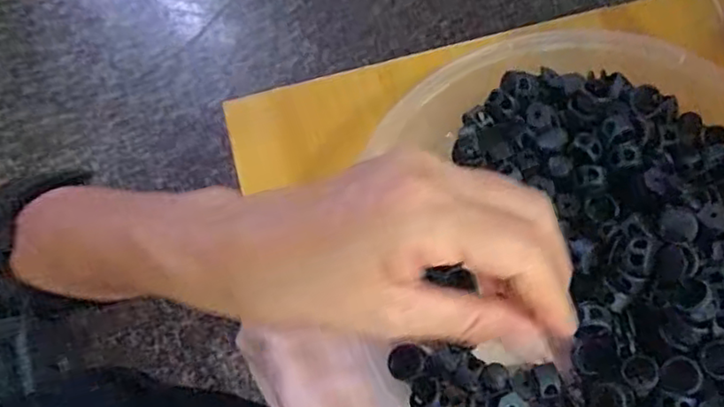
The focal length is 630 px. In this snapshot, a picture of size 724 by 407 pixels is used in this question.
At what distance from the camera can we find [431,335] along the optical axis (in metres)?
0.224

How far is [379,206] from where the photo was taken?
202 mm

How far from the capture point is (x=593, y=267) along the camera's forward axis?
0.923 ft

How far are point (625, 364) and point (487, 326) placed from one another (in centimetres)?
9.2

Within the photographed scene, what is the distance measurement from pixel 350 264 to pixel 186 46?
0.942m

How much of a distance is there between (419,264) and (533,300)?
0.144 ft

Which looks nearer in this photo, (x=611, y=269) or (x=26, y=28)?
(x=611, y=269)

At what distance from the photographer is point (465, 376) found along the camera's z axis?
28.1 centimetres

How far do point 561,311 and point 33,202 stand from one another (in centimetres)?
22.3

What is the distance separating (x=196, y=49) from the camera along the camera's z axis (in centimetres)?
106.6

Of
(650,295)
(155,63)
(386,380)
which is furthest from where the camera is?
(155,63)

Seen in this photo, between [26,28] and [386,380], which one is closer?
[386,380]

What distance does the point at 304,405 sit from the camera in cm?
29.8

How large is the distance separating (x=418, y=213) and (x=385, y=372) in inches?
4.85

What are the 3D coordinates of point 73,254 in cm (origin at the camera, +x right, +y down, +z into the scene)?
(-11.4, 2.2, 27.5)

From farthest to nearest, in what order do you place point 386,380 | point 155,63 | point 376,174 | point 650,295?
point 155,63 → point 386,380 → point 650,295 → point 376,174

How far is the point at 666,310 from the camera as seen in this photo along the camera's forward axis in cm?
26.5

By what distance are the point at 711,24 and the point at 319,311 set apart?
0.300 meters

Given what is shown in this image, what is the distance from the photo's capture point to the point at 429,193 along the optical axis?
0.200 meters

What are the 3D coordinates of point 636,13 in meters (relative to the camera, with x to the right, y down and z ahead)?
(0.168, -0.116, 0.376)

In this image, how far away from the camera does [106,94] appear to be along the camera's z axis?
1055 millimetres

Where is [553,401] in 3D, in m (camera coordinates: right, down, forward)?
(0.088, 0.091, 0.275)

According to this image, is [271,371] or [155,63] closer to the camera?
[271,371]
